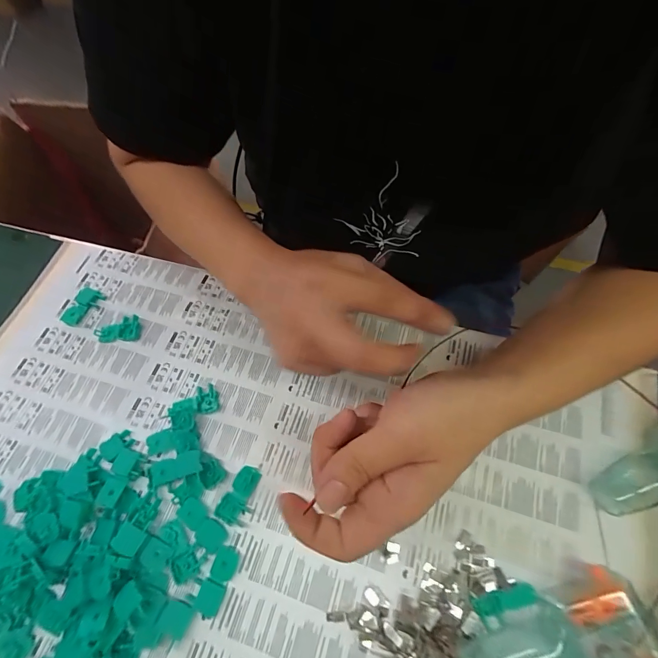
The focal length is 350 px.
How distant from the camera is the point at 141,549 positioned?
25.8cm

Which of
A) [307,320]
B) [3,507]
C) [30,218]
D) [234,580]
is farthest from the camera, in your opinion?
[30,218]

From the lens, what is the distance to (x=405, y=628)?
9.44 inches

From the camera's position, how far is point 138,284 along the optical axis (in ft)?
1.238

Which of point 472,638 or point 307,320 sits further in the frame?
point 472,638

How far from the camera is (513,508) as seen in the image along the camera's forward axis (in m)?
0.270

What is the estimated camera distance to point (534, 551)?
10.11 inches

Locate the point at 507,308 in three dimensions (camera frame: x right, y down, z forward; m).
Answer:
(0.214, -0.024, 0.422)

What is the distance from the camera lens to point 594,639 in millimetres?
215

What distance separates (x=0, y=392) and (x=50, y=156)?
0.874 m

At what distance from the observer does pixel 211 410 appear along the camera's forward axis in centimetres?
31.2

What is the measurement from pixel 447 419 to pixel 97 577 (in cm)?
26.7

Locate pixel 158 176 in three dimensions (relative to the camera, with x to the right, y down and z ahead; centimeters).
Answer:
(-16.7, -15.0, 34.4)

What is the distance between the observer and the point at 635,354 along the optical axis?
24.6cm

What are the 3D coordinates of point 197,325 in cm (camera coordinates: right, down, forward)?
(-13.2, -0.4, 35.3)

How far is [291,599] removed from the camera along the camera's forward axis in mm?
253

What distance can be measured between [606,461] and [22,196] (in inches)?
47.45

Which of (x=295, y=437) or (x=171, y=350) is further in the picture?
(x=171, y=350)

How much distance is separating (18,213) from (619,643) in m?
1.220

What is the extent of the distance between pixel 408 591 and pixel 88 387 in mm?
324

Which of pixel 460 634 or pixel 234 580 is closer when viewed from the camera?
pixel 460 634

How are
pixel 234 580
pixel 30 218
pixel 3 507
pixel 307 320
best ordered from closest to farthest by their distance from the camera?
1. pixel 307 320
2. pixel 234 580
3. pixel 3 507
4. pixel 30 218

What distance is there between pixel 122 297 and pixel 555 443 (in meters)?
0.430
